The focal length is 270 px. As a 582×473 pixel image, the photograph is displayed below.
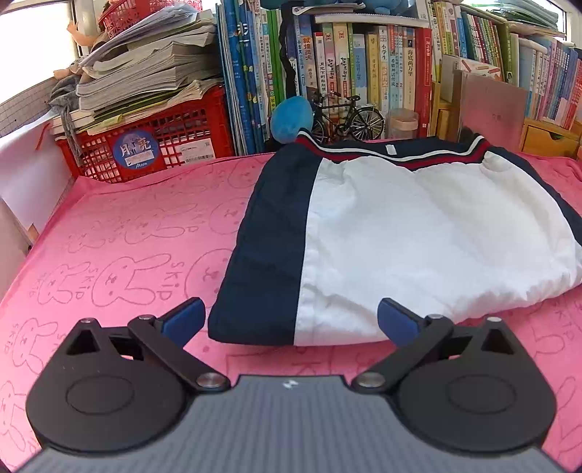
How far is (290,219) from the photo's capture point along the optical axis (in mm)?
244

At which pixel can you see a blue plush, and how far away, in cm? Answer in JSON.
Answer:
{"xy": [291, 118], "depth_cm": 39.4}

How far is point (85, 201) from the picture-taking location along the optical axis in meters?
0.425

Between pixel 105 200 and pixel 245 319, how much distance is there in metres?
0.414

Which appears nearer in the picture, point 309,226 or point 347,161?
point 309,226

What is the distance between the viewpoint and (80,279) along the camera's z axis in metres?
0.269

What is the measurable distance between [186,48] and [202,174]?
207 millimetres

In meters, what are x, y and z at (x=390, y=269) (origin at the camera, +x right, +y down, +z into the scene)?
(0.075, 0.026, 0.201)

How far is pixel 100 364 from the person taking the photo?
0.056m

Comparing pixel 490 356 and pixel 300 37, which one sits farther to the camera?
pixel 300 37

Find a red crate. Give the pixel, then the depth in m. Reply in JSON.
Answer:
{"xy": [156, 141], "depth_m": 0.416}

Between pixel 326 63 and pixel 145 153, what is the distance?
35.8cm

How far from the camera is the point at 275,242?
8.95 inches

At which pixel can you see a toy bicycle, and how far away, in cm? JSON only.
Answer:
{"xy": [346, 118], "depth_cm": 44.4}

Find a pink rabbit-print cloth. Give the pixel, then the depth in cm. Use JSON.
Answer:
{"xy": [127, 254], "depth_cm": 29.5}

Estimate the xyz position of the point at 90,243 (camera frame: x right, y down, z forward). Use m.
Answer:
(-0.301, 0.011, 0.322)

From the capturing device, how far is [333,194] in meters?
0.267

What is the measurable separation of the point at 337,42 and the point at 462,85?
0.218 meters

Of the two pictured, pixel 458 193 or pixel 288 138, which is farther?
pixel 288 138

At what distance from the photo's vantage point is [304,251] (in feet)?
0.714

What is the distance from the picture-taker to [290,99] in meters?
0.390
